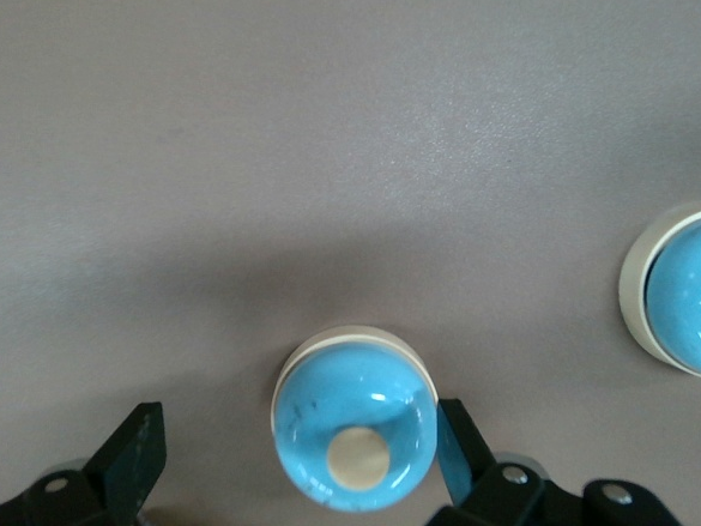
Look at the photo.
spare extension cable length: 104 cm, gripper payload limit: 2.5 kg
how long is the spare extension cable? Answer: The spare extension cable is 104 cm long.
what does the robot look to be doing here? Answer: It seems to be reaching for or pressing the domed object between its fingers.
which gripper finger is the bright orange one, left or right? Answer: Neither, both fingers are black
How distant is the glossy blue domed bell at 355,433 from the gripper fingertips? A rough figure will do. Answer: 25 mm.
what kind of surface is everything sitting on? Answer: A plain, smooth grey surface
